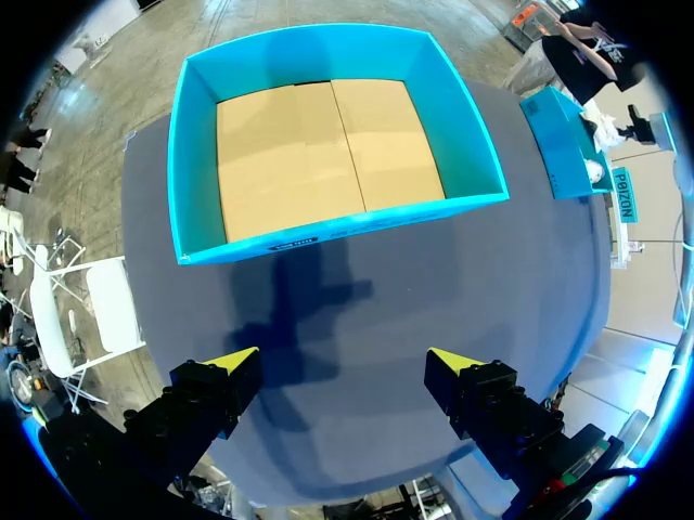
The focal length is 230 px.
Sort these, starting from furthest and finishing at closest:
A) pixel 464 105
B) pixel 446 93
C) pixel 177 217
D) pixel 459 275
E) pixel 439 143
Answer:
1. pixel 459 275
2. pixel 439 143
3. pixel 446 93
4. pixel 464 105
5. pixel 177 217

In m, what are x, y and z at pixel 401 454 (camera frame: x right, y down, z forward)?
(0.126, 0.422, 0.370)

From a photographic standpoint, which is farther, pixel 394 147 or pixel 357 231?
pixel 394 147

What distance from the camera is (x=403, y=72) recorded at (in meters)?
0.30

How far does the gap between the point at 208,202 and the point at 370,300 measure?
273 mm

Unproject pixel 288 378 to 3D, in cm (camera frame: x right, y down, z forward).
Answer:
(-9.1, 18.4, 33.2)

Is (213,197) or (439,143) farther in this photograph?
(439,143)

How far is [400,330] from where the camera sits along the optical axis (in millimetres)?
354

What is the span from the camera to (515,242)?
38.6 centimetres

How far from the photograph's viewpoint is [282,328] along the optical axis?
0.33 m

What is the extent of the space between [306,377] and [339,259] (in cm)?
19.8

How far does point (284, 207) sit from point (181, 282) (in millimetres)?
208

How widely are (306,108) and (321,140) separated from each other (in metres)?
0.07

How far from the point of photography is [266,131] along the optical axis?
1.005 ft

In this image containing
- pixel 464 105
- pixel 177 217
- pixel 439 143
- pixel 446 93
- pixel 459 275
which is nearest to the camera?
pixel 177 217

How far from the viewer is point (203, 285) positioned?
12.10 inches

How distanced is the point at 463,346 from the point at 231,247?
413 mm

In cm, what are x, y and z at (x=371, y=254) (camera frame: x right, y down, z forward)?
(3.9, -1.7, 34.2)

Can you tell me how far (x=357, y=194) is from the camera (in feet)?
1.09

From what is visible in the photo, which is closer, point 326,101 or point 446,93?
point 446,93

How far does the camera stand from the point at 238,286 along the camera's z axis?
316 mm

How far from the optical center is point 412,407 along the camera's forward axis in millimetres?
366

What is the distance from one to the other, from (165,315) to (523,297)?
0.71 metres
